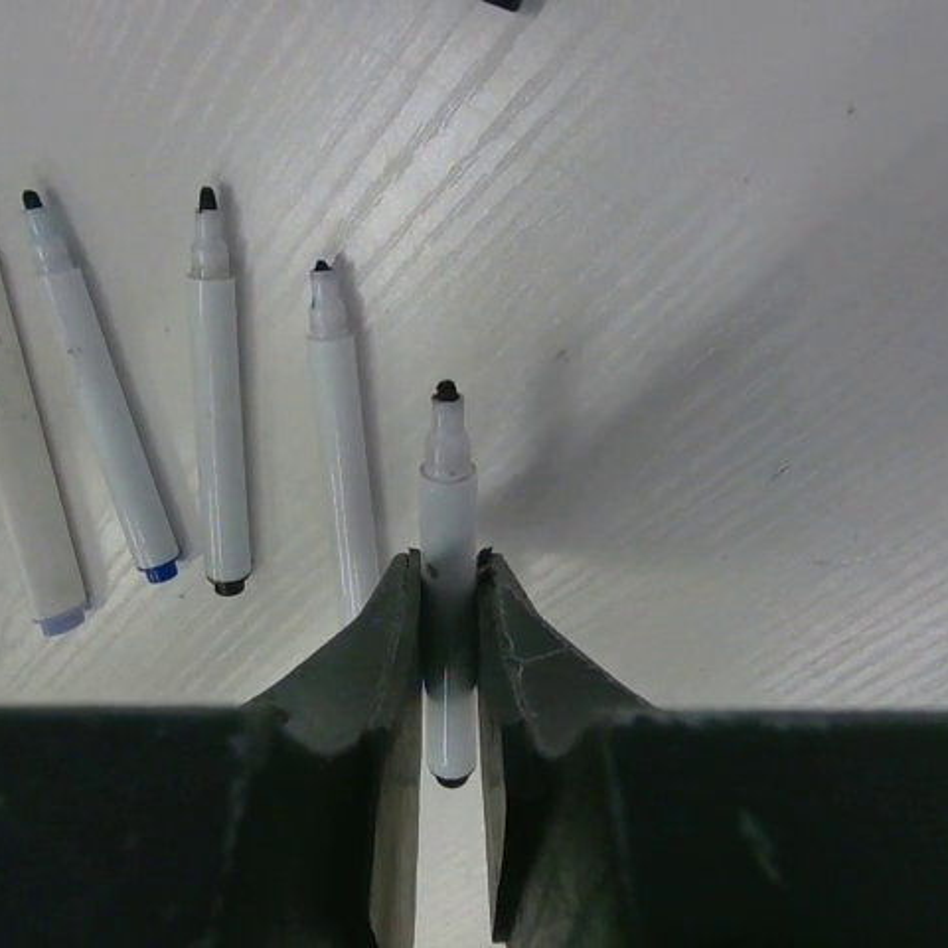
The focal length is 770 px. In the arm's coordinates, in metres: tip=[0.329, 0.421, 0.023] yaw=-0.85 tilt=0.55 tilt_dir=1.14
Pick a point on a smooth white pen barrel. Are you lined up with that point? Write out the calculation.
Smooth white pen barrel: at (447, 474)
Spot straight below the gripper: (452, 563)
Error right in the picture ~ 0.004 m
Error up in the picture ~ 0.026 m
Picture right, in the arm's axes = (cos(yaw), sin(yaw)) = (cos(-0.85), sin(-0.85)) = (0.660, -0.751)
Picture up, in the arm's axes = (-sin(yaw), cos(yaw)) = (0.751, 0.660)
Move = error right * picture right + error up * picture up = 0.004 * (0.660, -0.751) + 0.026 * (0.751, 0.660) = (0.022, 0.014) m
Goal = tip + move = (0.329, 0.421) + (0.022, 0.014) = (0.351, 0.435) m
Length of the move = sqrt(0.022**2 + 0.014**2) = 0.026 m
Lined up (within 0.02 m)? 0.026 >= 0.02, so no
